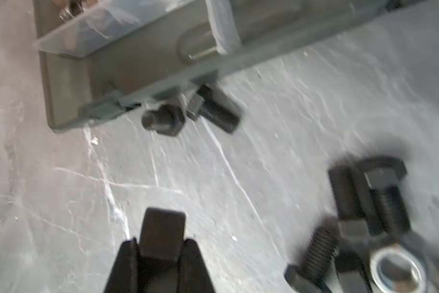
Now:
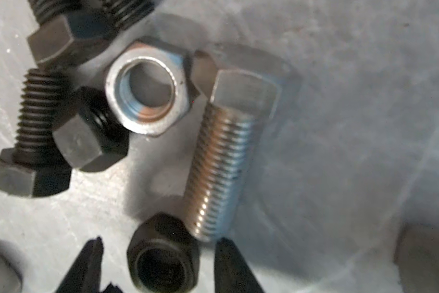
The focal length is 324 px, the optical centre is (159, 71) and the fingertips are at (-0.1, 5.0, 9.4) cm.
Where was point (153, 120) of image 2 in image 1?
[398, 291]
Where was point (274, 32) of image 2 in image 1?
out of view
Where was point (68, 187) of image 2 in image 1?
out of view
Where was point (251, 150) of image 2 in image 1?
out of view
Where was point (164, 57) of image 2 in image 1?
[415, 260]
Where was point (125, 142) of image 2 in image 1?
out of view
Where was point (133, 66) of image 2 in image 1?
[390, 255]
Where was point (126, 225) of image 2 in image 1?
out of view
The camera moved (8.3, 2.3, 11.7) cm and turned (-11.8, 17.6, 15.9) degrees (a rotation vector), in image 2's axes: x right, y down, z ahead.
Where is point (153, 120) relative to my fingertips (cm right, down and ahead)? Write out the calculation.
Match in image 1: (398, 291)
Lens distortion: small
Without the rotation = (398, 291) rotated by (11.8, -17.6, -15.9) degrees = (287, 137)
Disparity in x = 287 − 153 = 134 px
Pixels from centre = 287 − 159 = 128 px
Depth = (focal length × move right − pixels from centre × move ahead) ÷ disparity = (324 × 8.3 − 128 × 11.7) ÷ 134 = (2689.2 − 1497.6) ÷ 134 = 1191.6 ÷ 134 = 8.9 cm
Right of the camera = (x − centre x) × depth ÷ focal length = (153 − 159) × 8.9 ÷ 324 = -0.2 cm
Down from the camera = (y − centre y) × depth ÷ focal length = (120 − 71) × 8.9 ÷ 324 = 1.3 cm
From the fingertips = (right, down, depth) − fingertips = (-0.2, 1.3, 8.9) − (-0.1, 5.0, 9.4) = (-0.1, -3.7, -0.5) cm
Between the fingers? no
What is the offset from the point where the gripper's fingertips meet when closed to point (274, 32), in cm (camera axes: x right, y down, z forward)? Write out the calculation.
Match in image 1: out of view, so can't triangulate
Estimated depth ≈ 9.1 cm
Right of the camera = (x − centre x) × depth ÷ focal length = (274 − 159) × 9.1 ÷ 324 = 3.2 cm
Down from the camera = (y − centre y) × depth ÷ focal length = (32 − 71) × 9.1 ÷ 324 = -1.1 cm
From the fingertips = (right, down, depth) − fingertips = (3.2, -1.1, 9.1) − (-0.1, 5.0, 9.4) = (3.3, -6.1, -0.3) cm
Between the fingers? no
